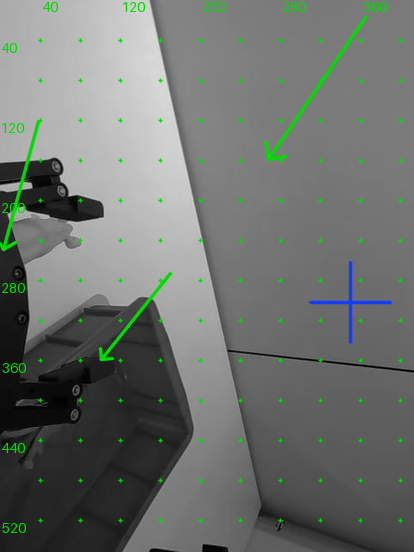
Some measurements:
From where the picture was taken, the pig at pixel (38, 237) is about 23.5 cm away.
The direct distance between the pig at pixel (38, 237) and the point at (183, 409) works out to 22.4 cm.
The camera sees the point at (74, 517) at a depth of 30.0 cm.
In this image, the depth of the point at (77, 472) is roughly 31.7 cm.
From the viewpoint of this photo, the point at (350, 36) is 34.8 cm away.
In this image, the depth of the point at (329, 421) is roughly 58.1 cm.
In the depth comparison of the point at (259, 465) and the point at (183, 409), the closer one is the point at (183, 409).
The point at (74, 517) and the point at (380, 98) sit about 51.1 cm from each other.
